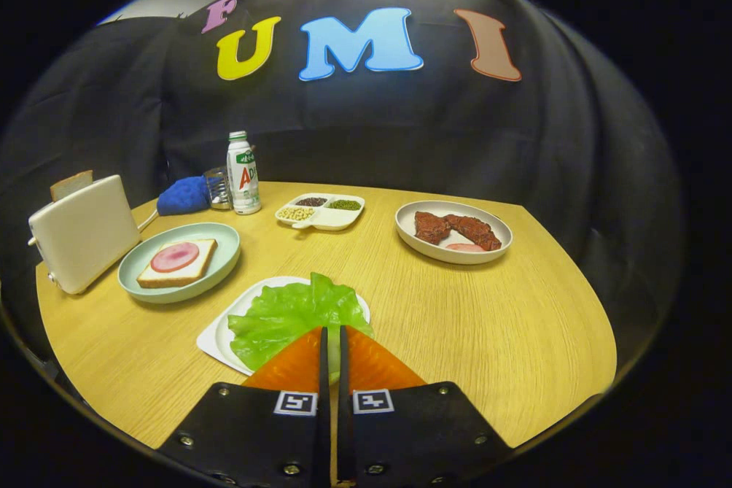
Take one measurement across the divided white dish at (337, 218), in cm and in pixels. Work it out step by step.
Actual span ≈ 17.4 cm
Opposite edges: (279, 209), (360, 213)
Apparent span = √((360 - 279)² + (213 - 209)²) = 81 px
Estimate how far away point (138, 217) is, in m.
0.512
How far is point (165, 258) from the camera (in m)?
0.283
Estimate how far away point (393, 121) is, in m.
0.540
